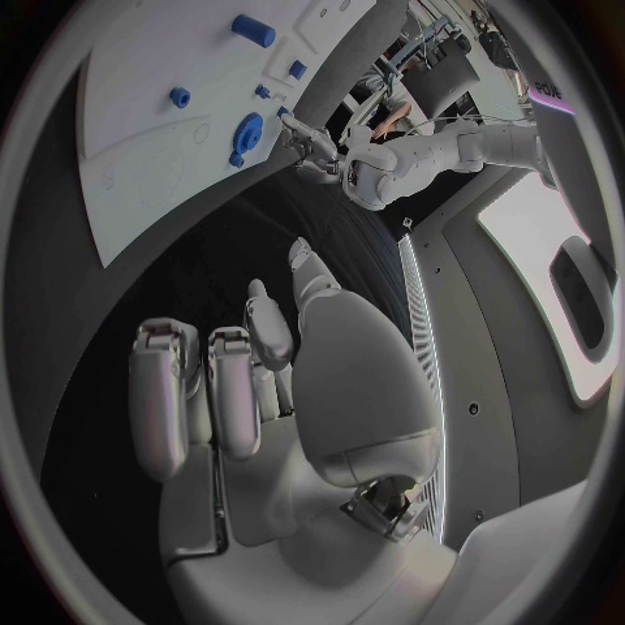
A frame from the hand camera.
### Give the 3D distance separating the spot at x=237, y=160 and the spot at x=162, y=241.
About 6.2 in.

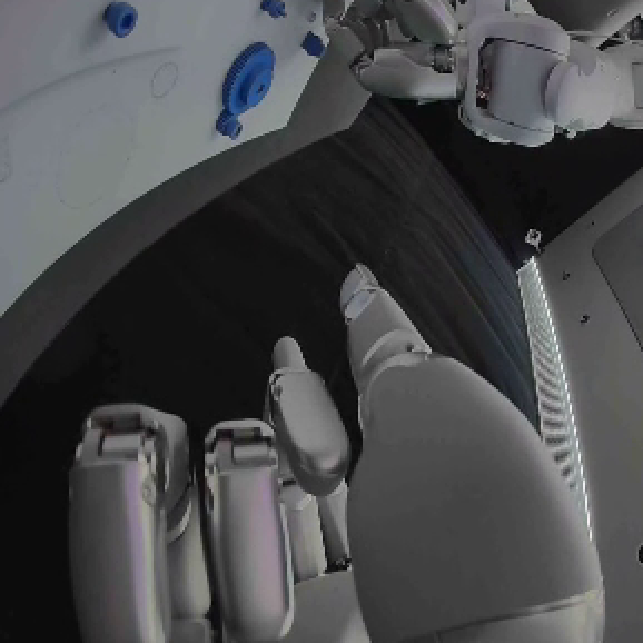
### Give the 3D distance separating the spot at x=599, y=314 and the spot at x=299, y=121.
About 82.4 in.

